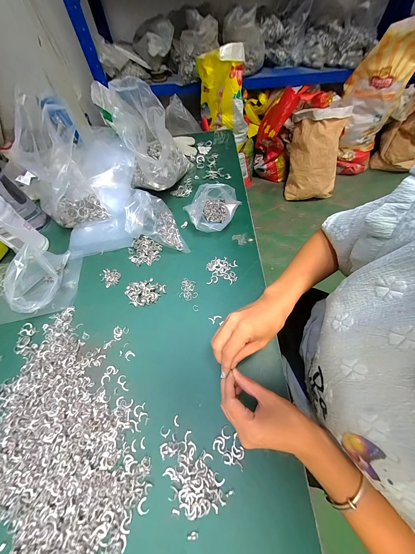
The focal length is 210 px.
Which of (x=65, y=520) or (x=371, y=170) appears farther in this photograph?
(x=371, y=170)

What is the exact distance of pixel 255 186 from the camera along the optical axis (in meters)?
1.747

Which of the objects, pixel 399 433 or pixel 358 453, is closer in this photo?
pixel 399 433

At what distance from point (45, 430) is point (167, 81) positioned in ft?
6.580

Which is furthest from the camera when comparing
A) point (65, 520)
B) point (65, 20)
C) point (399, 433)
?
point (65, 20)

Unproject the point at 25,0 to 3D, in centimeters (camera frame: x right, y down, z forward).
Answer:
(-35.8, -54.5, 40.8)

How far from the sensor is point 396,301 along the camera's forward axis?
0.190 metres

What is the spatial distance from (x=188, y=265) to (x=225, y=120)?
1382mm

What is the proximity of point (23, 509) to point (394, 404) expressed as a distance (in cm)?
45.4

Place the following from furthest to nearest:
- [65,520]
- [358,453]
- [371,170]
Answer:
1. [371,170]
2. [65,520]
3. [358,453]

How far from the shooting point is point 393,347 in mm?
187

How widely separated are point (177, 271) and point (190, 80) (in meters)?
1.655

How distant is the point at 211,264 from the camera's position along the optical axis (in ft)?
1.431

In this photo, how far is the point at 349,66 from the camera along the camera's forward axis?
1366mm

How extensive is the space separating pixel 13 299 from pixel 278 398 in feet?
1.507

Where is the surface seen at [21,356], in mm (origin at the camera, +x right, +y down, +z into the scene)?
(-328, 140, 366)

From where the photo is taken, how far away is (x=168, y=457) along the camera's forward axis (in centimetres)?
28.6

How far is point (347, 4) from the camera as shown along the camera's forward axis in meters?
1.214

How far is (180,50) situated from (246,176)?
909 millimetres

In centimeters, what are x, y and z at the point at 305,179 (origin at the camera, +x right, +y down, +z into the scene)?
(67.3, -67.0, 142.0)

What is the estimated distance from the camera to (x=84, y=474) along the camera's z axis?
0.278m

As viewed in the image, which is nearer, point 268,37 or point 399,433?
point 399,433

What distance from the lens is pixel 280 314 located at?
11.28 inches
